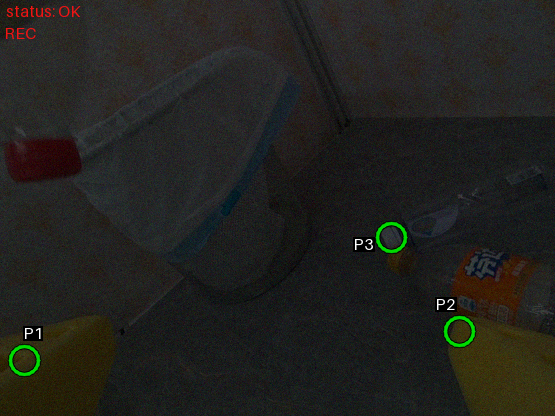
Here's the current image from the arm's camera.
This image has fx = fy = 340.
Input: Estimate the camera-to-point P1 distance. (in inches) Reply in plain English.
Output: Its depth is about 3 in.
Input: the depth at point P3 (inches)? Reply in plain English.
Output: 15 in from the camera.
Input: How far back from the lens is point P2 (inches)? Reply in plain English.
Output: Point P2 sits about 4 in away.
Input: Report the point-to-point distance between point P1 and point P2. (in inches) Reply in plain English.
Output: Best guess: 4 in.
